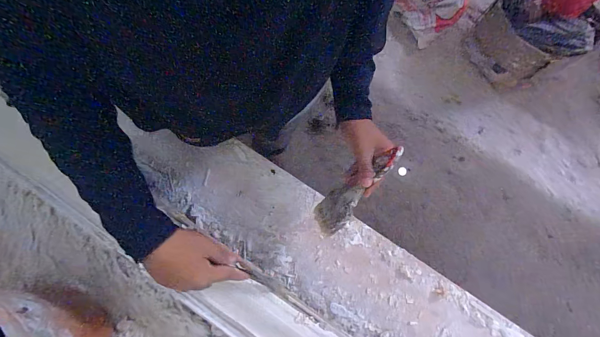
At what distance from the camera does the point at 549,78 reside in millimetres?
1514

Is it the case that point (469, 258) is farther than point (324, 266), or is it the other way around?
point (469, 258)

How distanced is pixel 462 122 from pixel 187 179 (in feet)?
4.48

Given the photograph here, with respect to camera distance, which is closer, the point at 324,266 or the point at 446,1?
the point at 324,266

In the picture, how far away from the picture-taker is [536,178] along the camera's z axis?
4.672ft

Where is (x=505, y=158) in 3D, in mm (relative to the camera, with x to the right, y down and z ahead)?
(997, -50, 1481)

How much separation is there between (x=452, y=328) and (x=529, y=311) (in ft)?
3.68

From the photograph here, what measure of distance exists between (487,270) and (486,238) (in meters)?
0.14

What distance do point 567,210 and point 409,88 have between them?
893 millimetres

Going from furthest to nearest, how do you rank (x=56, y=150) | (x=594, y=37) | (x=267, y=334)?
(x=594, y=37), (x=267, y=334), (x=56, y=150)

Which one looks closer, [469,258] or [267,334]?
[267,334]

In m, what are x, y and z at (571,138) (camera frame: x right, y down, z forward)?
(1.276, -0.143, 1.430)

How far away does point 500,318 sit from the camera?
51.1 centimetres

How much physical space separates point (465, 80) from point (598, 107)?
0.64 m

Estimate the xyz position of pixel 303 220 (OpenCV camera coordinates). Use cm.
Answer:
(0.6, 9.2, 53.4)

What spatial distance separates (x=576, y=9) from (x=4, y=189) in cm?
184.6

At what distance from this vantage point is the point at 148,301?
0.50m

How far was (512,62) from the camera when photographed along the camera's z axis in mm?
1336

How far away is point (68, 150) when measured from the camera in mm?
346

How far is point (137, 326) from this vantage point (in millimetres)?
493

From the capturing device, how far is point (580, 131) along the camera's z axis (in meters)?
1.43

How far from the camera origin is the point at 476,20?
4.522 feet

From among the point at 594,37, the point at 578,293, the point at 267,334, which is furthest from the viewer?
the point at 578,293
